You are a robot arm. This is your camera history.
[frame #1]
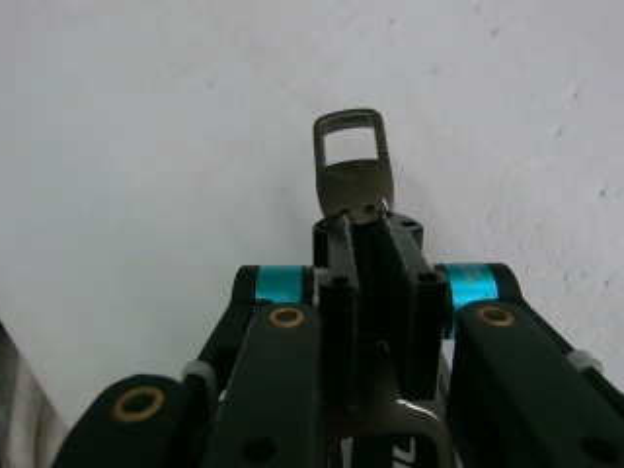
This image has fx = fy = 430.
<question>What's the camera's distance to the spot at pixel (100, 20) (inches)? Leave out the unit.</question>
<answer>7.8</answer>
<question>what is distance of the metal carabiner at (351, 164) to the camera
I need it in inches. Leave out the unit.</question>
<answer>4.9</answer>
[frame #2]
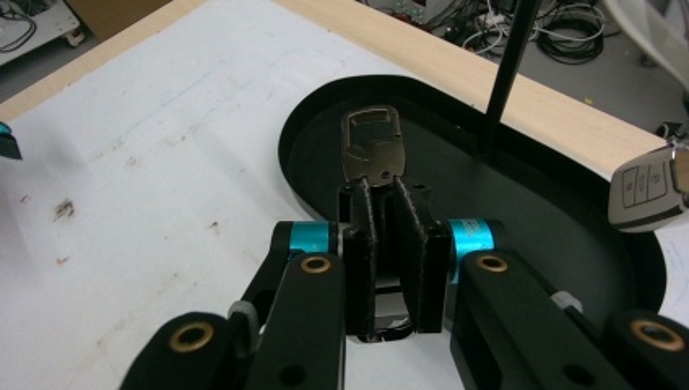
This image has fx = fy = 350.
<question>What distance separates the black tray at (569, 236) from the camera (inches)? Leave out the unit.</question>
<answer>10.3</answer>
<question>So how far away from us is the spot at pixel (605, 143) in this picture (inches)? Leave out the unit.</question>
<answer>12.7</answer>
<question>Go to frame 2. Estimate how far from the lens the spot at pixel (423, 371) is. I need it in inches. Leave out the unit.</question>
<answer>9.0</answer>
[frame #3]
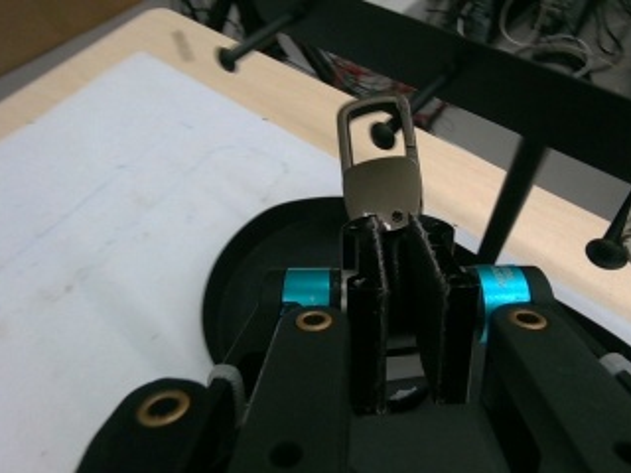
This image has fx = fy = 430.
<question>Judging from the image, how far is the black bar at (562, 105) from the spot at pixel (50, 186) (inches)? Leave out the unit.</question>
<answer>16.0</answer>
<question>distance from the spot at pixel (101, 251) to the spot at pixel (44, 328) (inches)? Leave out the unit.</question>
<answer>2.6</answer>
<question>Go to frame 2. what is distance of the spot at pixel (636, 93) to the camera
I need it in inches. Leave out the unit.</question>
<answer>43.6</answer>
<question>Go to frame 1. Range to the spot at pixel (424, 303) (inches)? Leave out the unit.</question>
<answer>3.1</answer>
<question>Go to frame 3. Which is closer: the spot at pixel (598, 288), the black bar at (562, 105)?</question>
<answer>black bar at (562, 105)</answer>
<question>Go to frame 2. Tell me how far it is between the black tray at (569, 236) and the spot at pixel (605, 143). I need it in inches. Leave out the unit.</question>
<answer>4.8</answer>
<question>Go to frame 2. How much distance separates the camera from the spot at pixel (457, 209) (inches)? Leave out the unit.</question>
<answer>11.2</answer>
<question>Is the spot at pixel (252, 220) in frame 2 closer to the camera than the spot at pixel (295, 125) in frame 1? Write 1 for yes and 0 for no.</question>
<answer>0</answer>
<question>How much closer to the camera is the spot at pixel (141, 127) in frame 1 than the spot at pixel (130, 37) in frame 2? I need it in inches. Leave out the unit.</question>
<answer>12.6</answer>
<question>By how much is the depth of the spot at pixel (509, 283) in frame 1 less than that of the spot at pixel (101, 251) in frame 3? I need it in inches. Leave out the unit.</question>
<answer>10.3</answer>
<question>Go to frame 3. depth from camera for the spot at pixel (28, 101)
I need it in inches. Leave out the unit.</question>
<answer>18.9</answer>
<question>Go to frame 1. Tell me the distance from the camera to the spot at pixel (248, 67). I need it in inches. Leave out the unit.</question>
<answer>7.1</answer>
